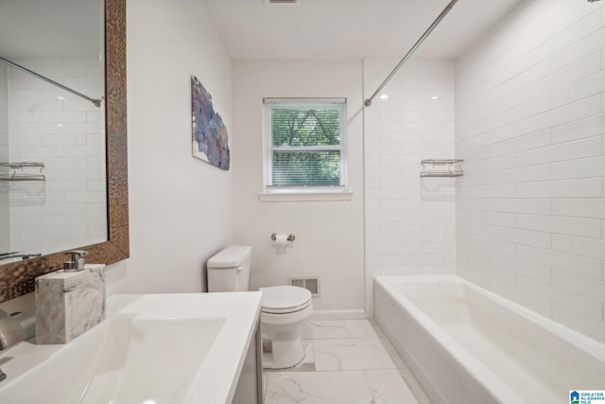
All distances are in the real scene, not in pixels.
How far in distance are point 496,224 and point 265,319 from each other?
6.03 feet

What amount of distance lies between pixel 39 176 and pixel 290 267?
1.91m

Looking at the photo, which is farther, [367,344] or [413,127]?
[413,127]

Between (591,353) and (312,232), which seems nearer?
(591,353)

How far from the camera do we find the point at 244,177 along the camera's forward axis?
7.54ft

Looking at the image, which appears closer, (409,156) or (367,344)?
(367,344)

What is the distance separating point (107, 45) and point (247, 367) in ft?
3.67

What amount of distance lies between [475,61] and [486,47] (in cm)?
12

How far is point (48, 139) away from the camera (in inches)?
23.5

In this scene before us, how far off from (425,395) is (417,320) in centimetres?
41

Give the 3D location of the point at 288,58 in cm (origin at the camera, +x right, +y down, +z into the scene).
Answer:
(-13, -132, 226)

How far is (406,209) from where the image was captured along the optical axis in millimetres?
2314

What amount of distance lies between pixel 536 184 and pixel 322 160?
1567 millimetres

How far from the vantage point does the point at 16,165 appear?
528mm

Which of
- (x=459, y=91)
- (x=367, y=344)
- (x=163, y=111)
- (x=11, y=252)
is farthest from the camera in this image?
(x=459, y=91)

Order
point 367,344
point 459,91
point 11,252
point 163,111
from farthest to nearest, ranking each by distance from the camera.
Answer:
point 459,91, point 367,344, point 163,111, point 11,252

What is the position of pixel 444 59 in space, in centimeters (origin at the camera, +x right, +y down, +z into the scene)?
(134, -134, 231)

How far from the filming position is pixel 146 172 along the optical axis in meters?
0.99

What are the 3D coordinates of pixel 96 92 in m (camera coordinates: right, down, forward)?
(-0.62, -0.33, 0.74)

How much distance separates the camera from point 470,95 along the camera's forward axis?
212 cm

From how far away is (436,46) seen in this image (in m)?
2.12

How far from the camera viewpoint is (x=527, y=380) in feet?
4.66

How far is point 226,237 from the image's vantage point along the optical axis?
2.07 meters
